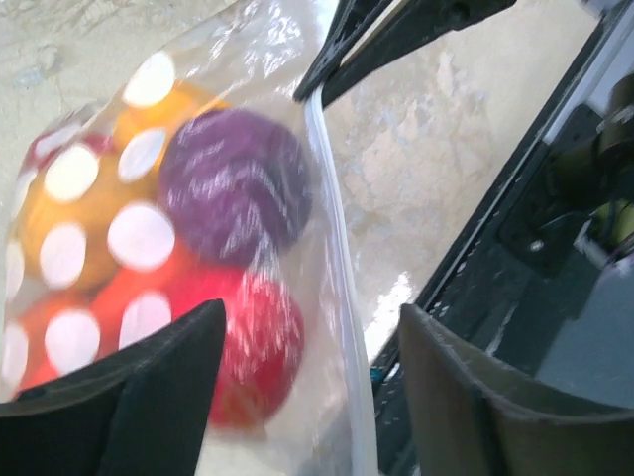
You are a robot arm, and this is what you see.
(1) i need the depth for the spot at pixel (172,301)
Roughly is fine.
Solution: The depth of the spot at pixel (172,301) is 19 cm.
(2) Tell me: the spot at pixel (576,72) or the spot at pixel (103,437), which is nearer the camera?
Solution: Of the spot at pixel (576,72) and the spot at pixel (103,437), nearest the camera position is the spot at pixel (103,437).
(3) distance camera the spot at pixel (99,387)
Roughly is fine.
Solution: The estimated depth of the spot at pixel (99,387) from the camera is 8 cm.
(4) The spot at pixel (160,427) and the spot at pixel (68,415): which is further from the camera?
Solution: Comparing the spot at pixel (68,415) and the spot at pixel (160,427), the more distant object is the spot at pixel (160,427).
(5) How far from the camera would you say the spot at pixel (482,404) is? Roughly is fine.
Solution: From where the picture was taken, the spot at pixel (482,404) is about 7 cm away.
